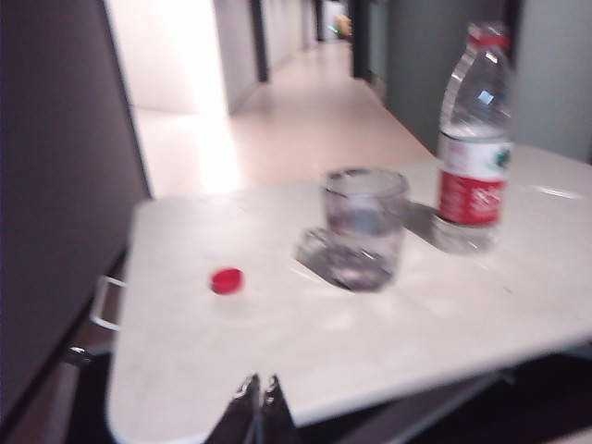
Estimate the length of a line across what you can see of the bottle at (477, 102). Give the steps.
Physical size ≈ 22.8 cm
Edges: (467, 251), (483, 23)
Size in pixels = √((483 - 467)² + (251 - 23)²) = 229 px
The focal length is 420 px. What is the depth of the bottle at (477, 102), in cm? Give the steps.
Distance from the camera = focal length × physical size / size in pixels = 420 × 22.8 / 229 = 41.8 cm
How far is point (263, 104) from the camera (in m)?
6.435
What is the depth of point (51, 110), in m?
1.619
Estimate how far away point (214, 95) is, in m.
5.786
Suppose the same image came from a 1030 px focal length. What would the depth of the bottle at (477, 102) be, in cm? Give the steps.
Distance from the camera = focal length × physical size / size in pixels = 1030 × 22.8 / 229 = 102.6 cm
